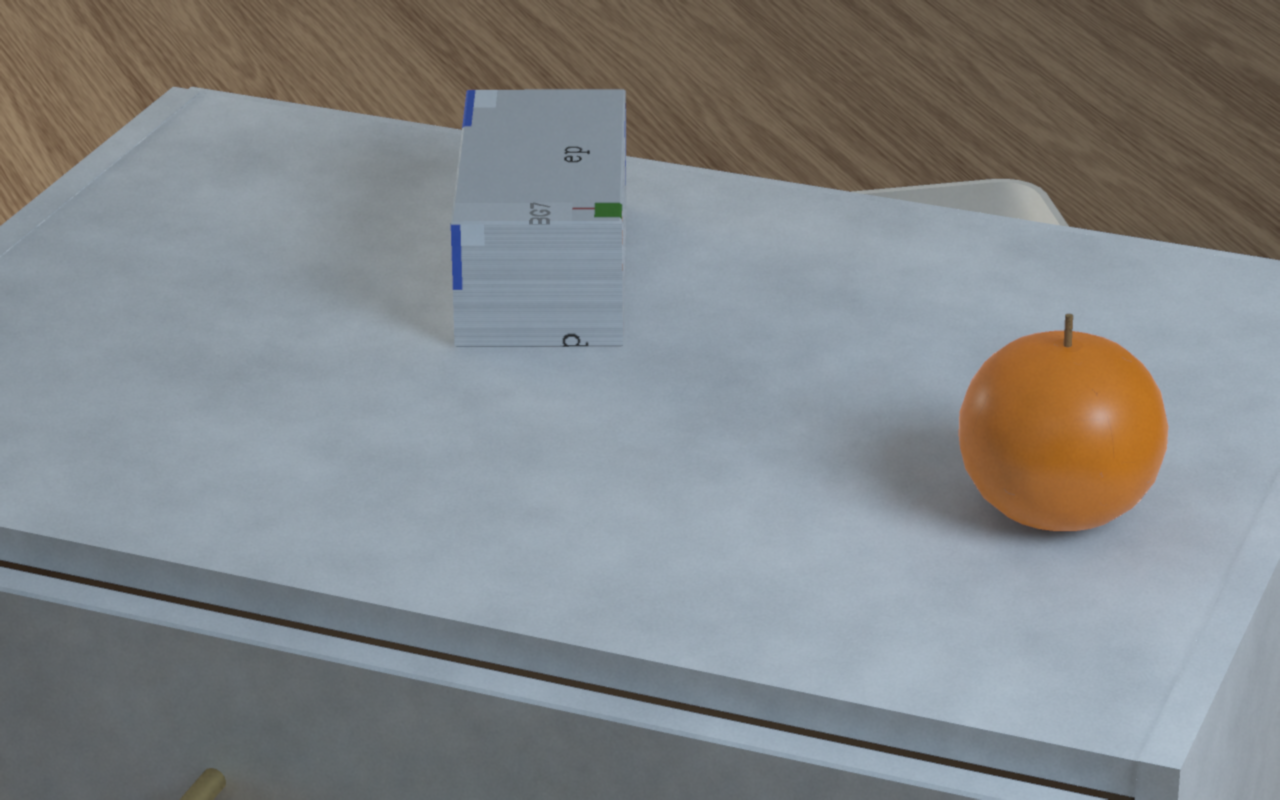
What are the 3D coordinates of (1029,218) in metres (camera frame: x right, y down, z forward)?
(0.223, -0.104, 2.135)

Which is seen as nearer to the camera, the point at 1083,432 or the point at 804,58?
the point at 1083,432

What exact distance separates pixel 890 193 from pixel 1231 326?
879mm

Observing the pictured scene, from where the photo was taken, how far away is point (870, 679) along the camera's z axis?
106.1 centimetres

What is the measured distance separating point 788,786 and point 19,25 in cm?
151.3

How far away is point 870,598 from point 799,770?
0.069m

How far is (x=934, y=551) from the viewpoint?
3.684 ft

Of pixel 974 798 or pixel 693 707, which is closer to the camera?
pixel 974 798

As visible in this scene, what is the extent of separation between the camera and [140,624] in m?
1.120

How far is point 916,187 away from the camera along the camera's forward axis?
2127 mm

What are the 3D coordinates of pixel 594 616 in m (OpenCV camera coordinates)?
(-0.013, 0.063, 1.091)

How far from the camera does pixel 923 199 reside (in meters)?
2.129

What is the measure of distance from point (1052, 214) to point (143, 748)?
3.442 ft

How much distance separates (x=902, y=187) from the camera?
212.7cm

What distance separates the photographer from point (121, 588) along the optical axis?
52.55 inches

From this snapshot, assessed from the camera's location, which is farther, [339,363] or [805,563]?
[339,363]

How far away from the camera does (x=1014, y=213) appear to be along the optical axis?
214.1 cm
